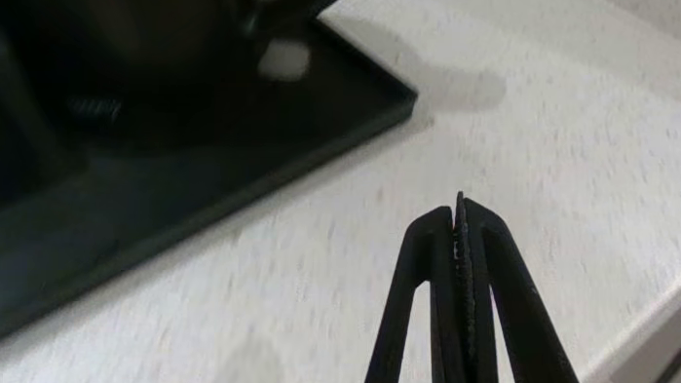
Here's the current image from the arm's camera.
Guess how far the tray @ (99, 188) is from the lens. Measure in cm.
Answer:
32.2
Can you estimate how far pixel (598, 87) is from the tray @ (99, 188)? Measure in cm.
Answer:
27.8
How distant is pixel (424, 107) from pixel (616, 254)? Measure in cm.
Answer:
13.6
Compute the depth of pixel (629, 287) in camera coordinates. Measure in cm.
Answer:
27.1
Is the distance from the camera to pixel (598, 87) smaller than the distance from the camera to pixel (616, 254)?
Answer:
No.
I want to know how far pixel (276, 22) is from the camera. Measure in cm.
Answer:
33.5
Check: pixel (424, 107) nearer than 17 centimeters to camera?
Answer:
No.
